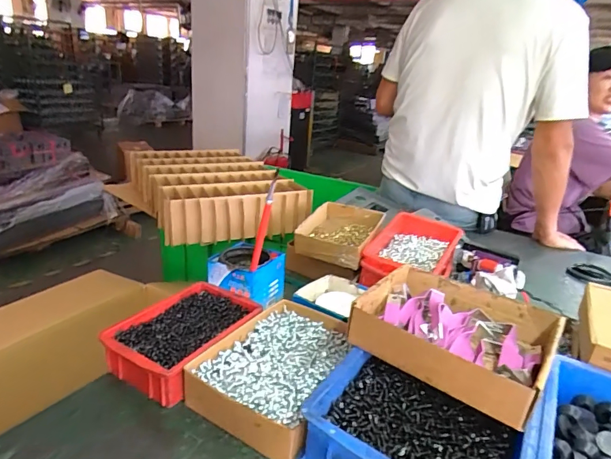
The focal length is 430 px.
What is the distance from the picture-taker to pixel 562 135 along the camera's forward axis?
3.445 ft

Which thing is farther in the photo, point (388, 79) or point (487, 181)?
point (388, 79)

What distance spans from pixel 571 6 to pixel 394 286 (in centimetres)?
91.7

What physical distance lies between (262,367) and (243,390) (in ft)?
0.188

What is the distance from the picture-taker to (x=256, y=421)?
46.4cm

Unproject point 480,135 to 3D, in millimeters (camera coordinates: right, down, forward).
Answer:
(461, -248, 1133)

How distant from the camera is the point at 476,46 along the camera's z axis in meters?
1.124

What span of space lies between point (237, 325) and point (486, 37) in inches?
38.94

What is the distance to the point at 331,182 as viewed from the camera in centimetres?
160.2

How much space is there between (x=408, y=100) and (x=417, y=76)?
0.062m

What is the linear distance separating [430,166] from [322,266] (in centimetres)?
52.6

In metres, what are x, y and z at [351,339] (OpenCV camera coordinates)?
(0.056, 0.134, 0.522)

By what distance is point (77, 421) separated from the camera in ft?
1.641

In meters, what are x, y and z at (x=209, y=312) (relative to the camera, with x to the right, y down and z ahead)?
(-0.145, 0.125, 0.652)

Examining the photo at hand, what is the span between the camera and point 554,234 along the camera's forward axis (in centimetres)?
116.9

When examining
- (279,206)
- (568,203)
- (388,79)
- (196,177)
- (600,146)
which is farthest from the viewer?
(568,203)

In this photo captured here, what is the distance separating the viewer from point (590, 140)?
1497mm

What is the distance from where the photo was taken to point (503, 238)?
48.56 inches

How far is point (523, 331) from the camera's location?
1.883 ft

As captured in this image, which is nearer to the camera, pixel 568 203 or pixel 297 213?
pixel 297 213

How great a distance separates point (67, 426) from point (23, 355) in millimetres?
465

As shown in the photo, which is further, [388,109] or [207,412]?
[388,109]

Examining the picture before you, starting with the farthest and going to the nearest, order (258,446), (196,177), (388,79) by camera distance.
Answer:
(388,79) → (196,177) → (258,446)
